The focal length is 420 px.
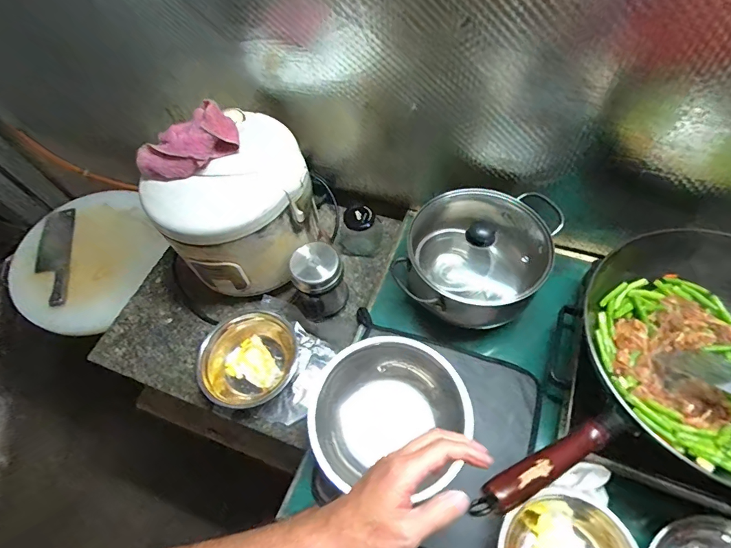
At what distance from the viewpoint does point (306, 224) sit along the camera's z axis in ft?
2.35

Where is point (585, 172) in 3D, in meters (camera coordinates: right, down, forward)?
(0.347, -0.160, 0.659)

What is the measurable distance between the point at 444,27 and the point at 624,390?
539 millimetres

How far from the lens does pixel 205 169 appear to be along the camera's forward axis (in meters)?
0.62

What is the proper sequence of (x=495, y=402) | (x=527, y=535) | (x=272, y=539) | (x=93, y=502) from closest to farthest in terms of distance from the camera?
(x=272, y=539) → (x=527, y=535) → (x=495, y=402) → (x=93, y=502)

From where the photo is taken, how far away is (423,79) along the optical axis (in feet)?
2.07

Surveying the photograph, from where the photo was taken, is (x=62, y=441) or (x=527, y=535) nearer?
(x=527, y=535)

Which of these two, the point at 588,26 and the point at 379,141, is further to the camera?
the point at 379,141

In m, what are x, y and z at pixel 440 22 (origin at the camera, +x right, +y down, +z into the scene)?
(0.098, -0.330, 0.547)

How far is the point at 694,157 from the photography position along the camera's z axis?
22.49 inches

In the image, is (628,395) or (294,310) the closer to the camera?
(628,395)

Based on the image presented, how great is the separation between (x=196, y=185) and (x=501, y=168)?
1.612 feet

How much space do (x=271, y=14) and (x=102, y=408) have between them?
1569 mm

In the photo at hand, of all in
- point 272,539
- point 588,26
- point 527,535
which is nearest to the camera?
point 272,539

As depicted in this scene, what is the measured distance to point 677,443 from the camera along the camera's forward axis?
1.669 ft

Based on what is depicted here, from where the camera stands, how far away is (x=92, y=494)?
5.034ft

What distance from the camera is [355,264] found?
0.81m

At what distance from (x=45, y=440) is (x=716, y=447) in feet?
6.35

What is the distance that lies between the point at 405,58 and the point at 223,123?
27.4cm

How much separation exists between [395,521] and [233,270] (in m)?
0.46

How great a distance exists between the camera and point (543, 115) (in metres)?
0.60

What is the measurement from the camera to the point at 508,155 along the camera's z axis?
0.67 m

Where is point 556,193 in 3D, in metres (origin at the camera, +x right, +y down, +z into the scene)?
(0.323, -0.135, 0.707)
